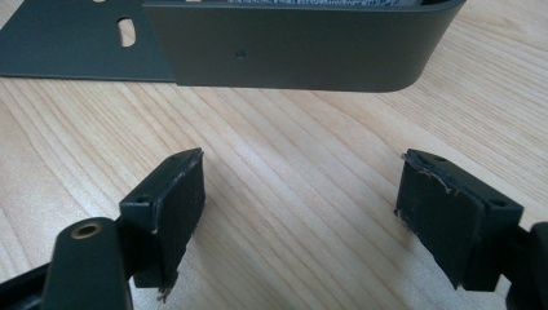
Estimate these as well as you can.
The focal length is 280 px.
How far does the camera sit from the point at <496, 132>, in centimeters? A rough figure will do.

It's roughly 12 cm from the lens.

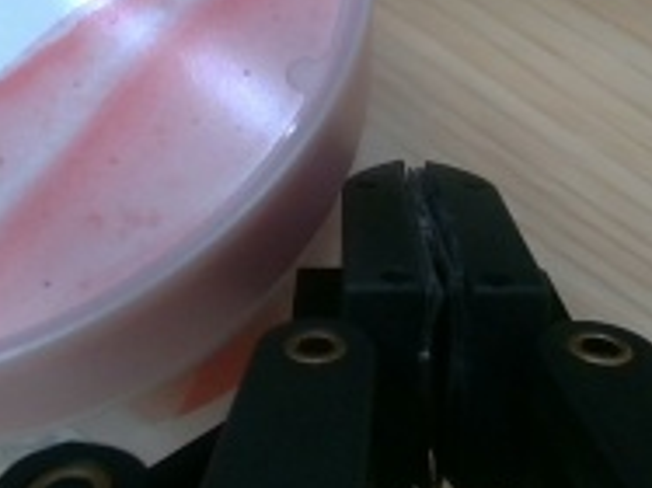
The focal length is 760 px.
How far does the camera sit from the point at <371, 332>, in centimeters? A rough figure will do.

It's roughly 8 cm from the lens.

